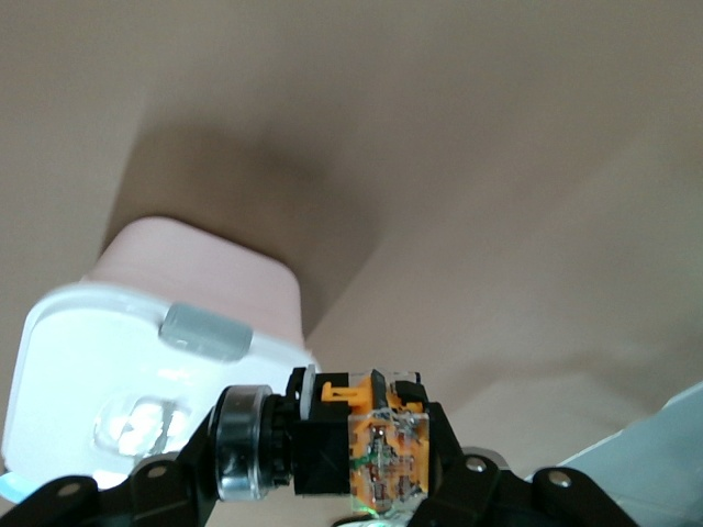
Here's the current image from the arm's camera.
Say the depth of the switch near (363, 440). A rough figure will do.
Around 12 centimetres
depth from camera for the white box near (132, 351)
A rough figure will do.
Around 32 centimetres
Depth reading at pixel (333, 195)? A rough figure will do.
Around 42 centimetres
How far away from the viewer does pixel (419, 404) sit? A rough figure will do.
Around 13 centimetres
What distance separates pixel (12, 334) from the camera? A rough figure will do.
Around 53 centimetres
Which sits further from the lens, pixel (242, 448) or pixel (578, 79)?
Pixel (578, 79)
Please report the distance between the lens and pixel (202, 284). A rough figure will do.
Around 36 centimetres
